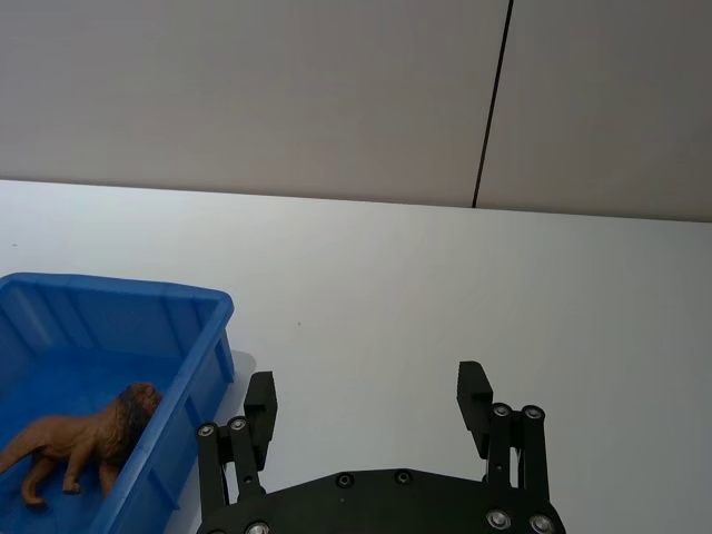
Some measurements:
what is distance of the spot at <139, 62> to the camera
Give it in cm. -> 47.2 cm
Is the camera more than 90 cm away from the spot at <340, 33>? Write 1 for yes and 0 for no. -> 0
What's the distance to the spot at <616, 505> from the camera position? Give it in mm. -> 268 mm
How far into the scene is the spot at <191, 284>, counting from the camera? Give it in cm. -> 42.6 cm
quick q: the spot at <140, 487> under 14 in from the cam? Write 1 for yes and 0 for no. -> 1
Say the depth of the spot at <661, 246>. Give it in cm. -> 47.0 cm
